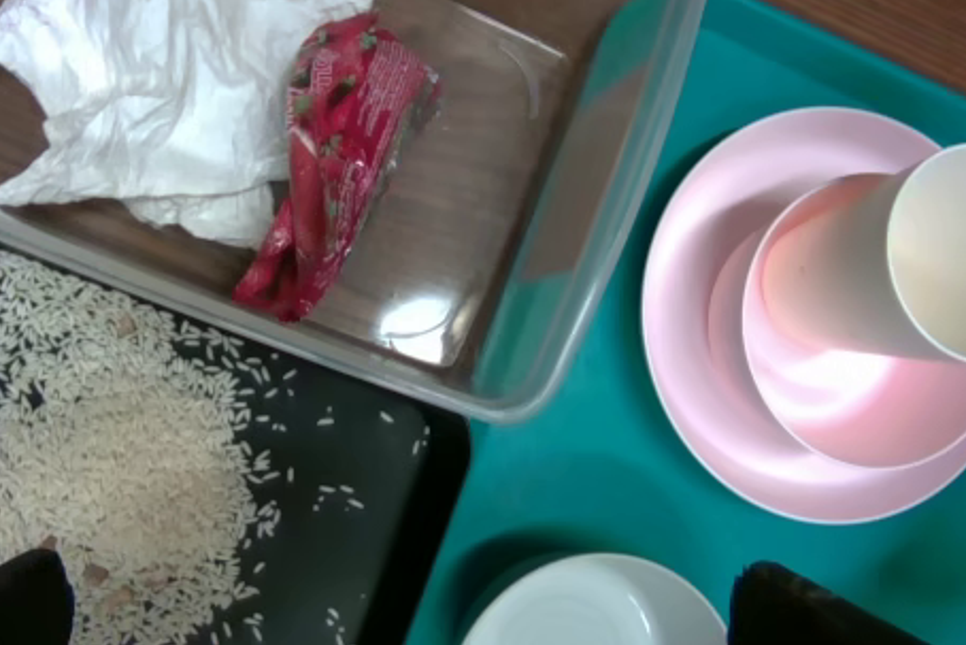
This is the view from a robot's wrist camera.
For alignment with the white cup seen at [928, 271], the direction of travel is right.
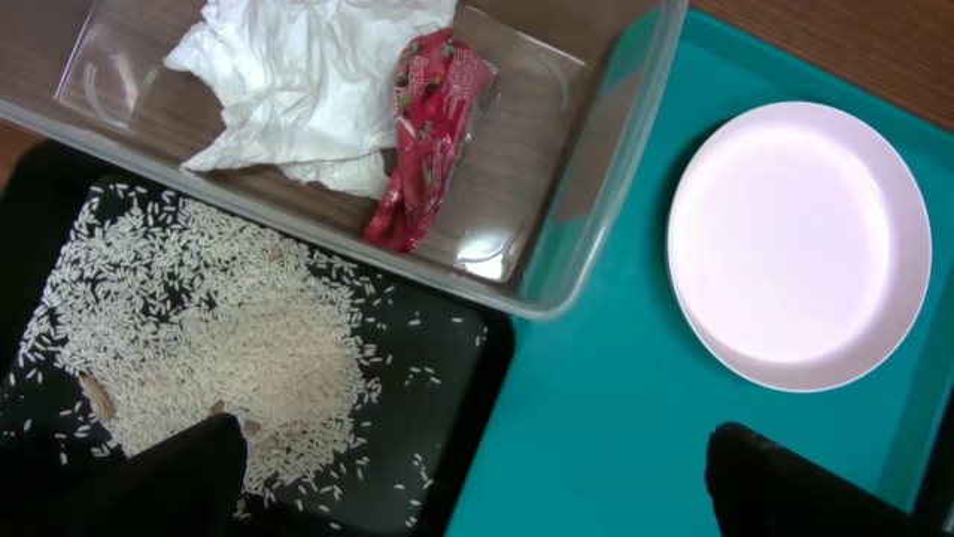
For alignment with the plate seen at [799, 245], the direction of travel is right.
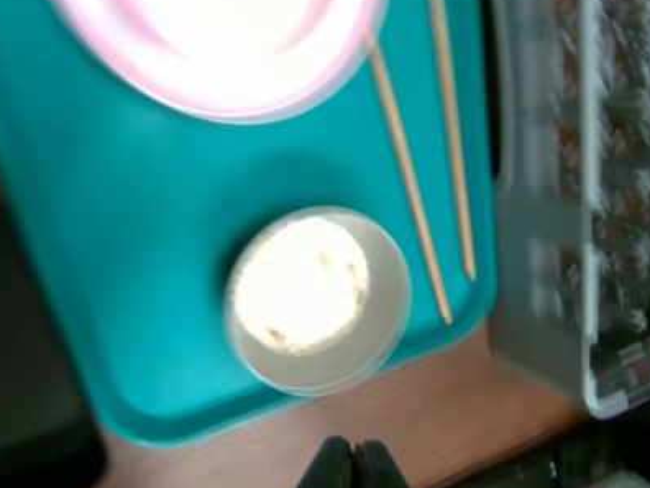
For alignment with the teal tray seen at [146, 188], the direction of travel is left.
